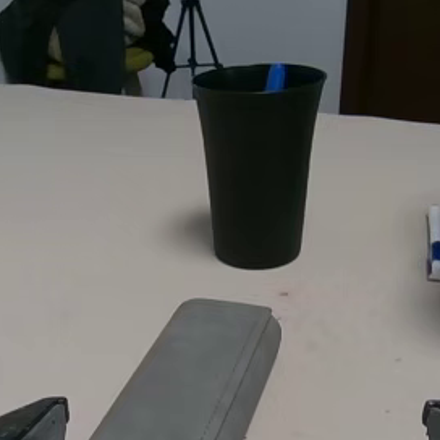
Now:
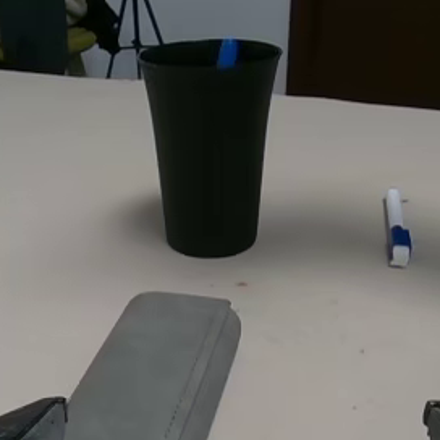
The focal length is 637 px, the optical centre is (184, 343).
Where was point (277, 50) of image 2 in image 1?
[322, 75]
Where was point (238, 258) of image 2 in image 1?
[283, 269]
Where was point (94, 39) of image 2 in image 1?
[151, 58]
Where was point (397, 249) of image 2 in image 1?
[436, 264]
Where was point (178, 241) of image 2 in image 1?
[226, 253]
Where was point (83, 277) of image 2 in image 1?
[135, 285]
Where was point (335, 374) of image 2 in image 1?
[370, 379]
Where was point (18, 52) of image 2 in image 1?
[78, 71]
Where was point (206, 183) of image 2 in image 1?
[252, 199]
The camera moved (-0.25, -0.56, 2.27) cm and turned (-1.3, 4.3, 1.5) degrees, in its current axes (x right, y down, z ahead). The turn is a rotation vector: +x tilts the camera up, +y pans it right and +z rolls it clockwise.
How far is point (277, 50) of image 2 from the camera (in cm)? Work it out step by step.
In image 1: (322, 75)
Lens distortion: small
Corrected for the turn = (322, 75) rotated by (1.3, -4.3, -1.5) degrees = (267, 59)
Disparity in x = 267 - 277 = -10 px
Pixels from centre = 267 - 184 = 83 px
Depth = (focal length * move right - pixels from centre * move ahead) / disparity = (637 * (-0.25) - 83 * 2.27) / (-10) = (-159.25 - 188.41) / (-10) = -347.66 / (-10) = 34.8 cm
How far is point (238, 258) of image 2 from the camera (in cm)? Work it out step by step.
In image 1: (283, 269)
Lens distortion: small
Corrected for the turn = (283, 269) rotated by (1.3, -4.3, -1.5) degrees = (233, 253)
Disparity in x = 233 - 238 = -5 px, too small to triangulate
Estimated depth ~ 39.4 cm
